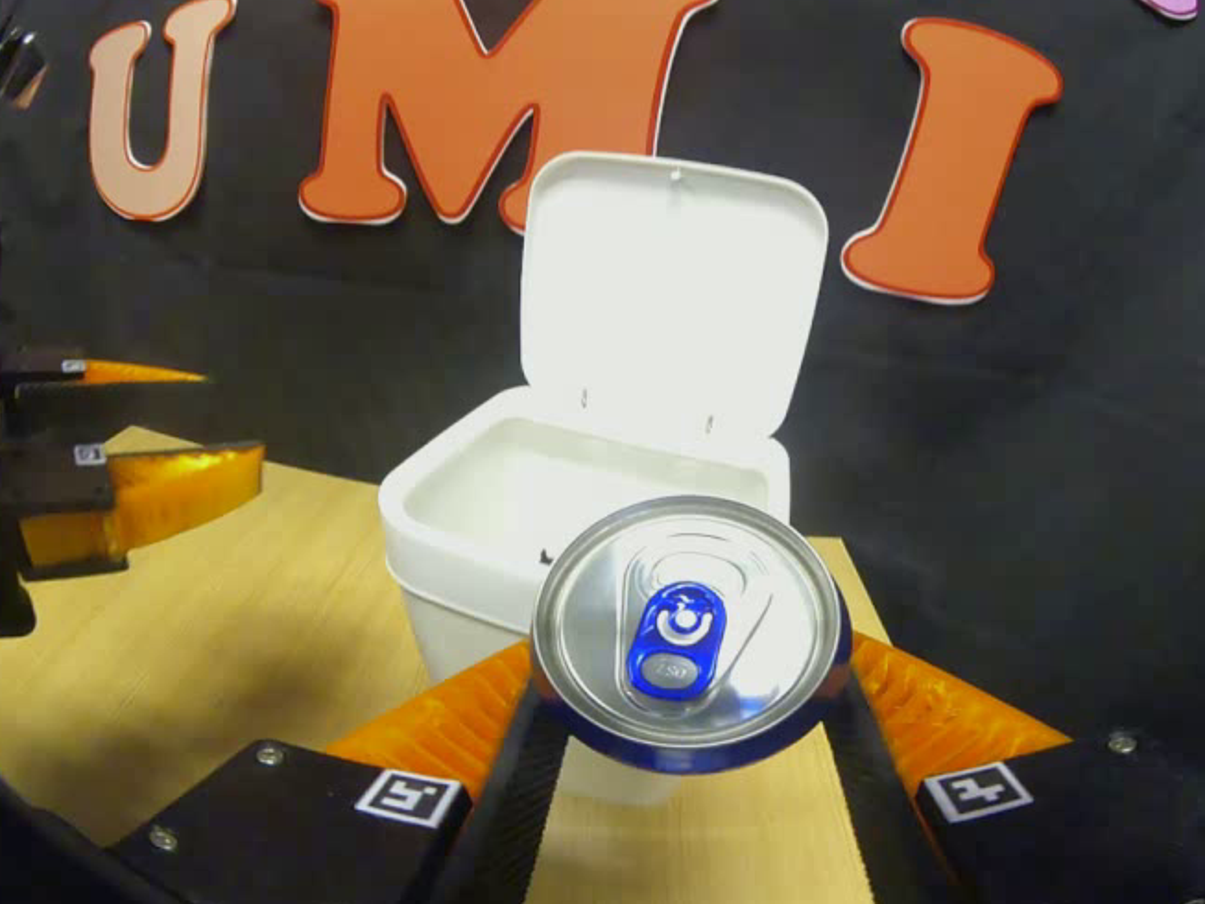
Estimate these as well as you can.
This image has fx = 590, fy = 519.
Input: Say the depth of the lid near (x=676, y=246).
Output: About 348 mm
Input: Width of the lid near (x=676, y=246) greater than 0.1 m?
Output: Yes
